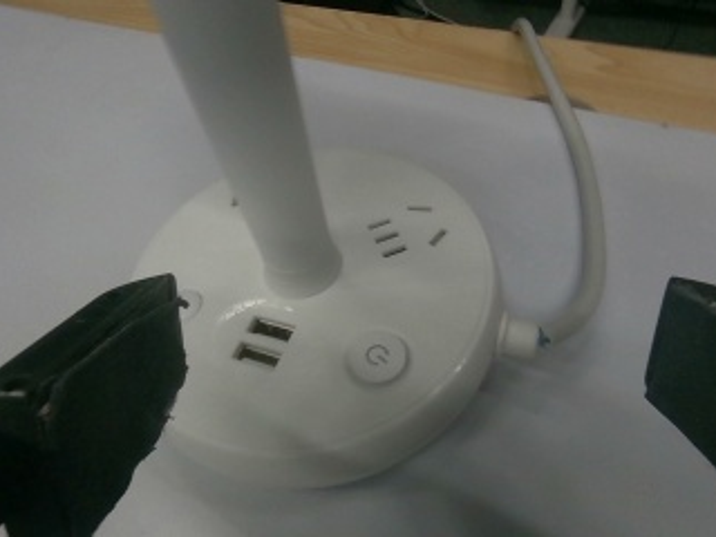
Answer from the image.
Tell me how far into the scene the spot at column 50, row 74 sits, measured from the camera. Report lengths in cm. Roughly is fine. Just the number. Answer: 31
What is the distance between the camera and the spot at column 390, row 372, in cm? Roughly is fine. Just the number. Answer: 13
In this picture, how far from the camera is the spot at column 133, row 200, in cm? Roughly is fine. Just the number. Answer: 23
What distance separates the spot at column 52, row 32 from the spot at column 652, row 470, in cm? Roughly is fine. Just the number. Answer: 44
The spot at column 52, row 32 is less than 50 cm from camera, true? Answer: Yes.
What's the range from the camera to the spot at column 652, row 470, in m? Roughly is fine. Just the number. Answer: 0.13
